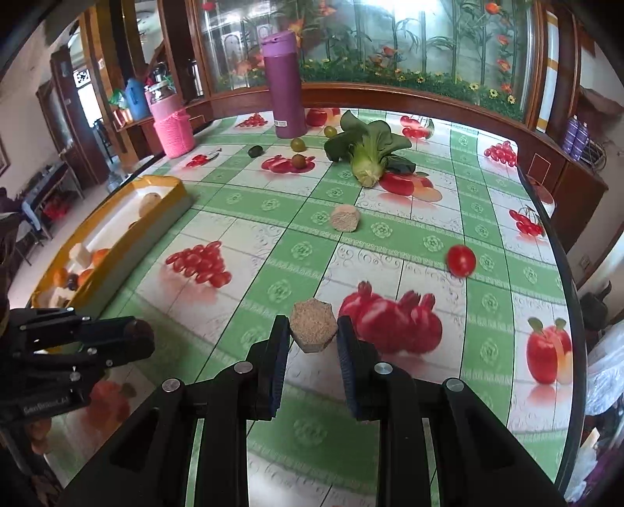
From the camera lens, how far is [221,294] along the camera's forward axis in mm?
209

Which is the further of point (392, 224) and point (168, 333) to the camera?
point (392, 224)

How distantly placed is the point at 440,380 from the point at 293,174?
0.31 metres

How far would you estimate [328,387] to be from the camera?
15.2 centimetres

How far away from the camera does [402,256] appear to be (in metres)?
0.22

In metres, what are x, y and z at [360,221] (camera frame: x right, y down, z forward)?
(0.055, -0.043, 0.257)

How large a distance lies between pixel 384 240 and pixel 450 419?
19.9 cm

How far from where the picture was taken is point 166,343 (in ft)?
0.59

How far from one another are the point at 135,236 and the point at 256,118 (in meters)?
0.44

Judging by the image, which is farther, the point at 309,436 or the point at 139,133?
the point at 139,133

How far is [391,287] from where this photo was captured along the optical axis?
20.0 centimetres

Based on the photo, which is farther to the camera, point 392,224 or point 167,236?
point 167,236

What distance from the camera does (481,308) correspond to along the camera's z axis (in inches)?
6.89

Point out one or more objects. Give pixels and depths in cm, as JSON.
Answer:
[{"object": "leafy bok choy", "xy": [369, 154], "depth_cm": 28.3}, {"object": "pink knitted sleeve", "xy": [174, 127], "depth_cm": 39.2}, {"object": "smooth red cherry tomato", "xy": [461, 260], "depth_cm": 18.5}, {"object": "tall purple flask", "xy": [284, 84], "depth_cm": 34.2}]

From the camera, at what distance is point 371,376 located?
76 millimetres

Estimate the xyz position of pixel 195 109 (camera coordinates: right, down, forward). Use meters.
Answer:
(-0.706, -0.931, 1.147)

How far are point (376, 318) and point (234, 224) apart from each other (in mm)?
188

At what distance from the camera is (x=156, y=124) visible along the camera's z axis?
0.38m
